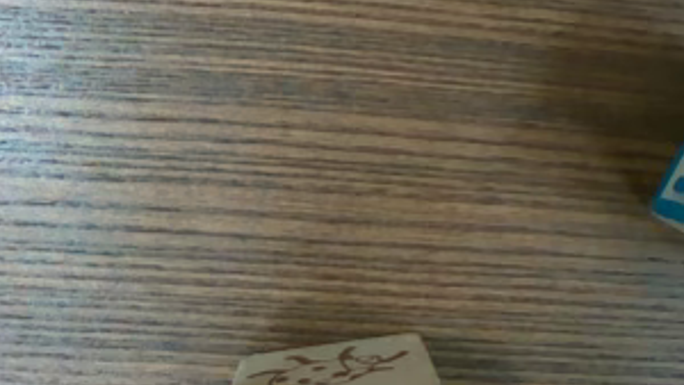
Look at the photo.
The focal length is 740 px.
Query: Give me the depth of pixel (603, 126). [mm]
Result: Roughly 125 mm from the viewpoint.
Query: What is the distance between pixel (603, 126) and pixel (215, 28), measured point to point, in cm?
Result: They're about 6.8 cm apart.
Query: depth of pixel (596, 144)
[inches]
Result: Estimated at 4.9 in.
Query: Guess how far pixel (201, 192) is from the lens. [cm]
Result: Estimated at 12.6 cm.
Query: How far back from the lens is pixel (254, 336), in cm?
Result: Looks like 12.8 cm.
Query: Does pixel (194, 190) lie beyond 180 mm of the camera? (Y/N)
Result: N
